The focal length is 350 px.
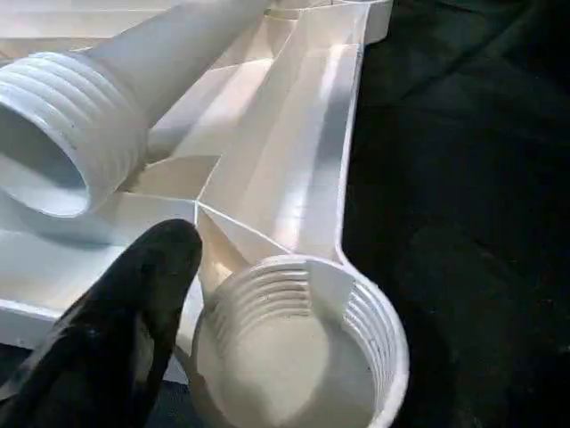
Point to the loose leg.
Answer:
(81, 125)

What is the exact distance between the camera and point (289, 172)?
187 mm
